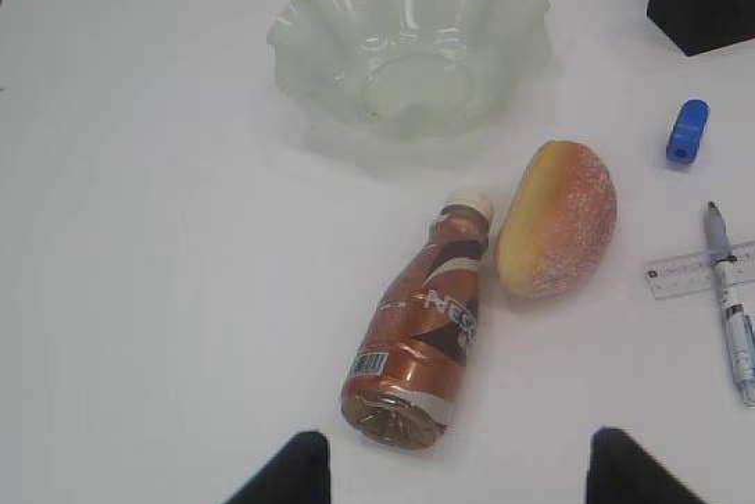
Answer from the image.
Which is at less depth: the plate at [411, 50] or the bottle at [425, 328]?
the bottle
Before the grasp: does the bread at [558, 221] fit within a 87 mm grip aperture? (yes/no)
yes
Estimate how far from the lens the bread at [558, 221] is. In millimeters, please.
390 mm
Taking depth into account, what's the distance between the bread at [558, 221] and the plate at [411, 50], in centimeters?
28.1 cm
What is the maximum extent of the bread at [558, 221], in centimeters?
10.1 cm
